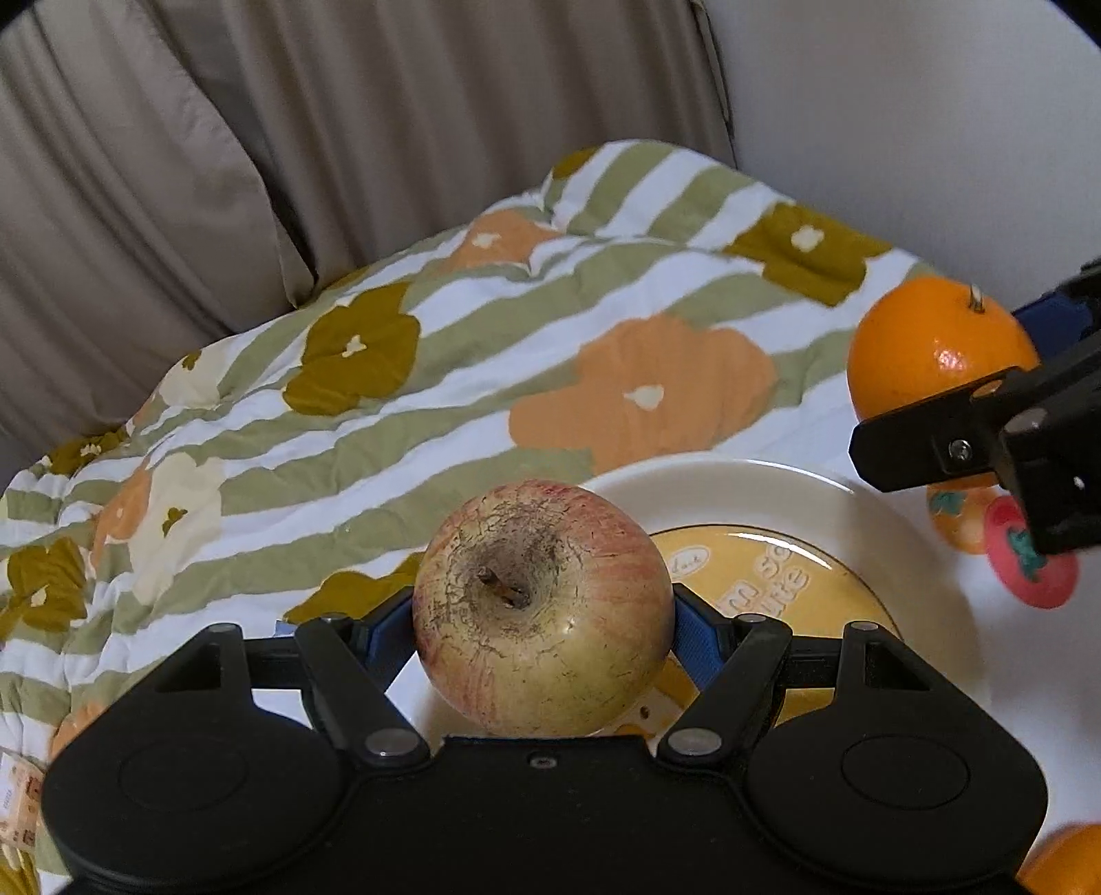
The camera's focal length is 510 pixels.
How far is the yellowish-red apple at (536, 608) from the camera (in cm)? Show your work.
Actual size ~ 6.4 cm
Edge pixels: (412, 608), (673, 608)
Size in the image = 673 - 412 = 261 px
Distance from the camera = focal length * actual size / size in the image = 510 * 6.4 / 261 = 12.5 cm
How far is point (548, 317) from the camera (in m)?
0.63
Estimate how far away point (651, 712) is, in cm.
17.0
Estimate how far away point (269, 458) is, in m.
0.66
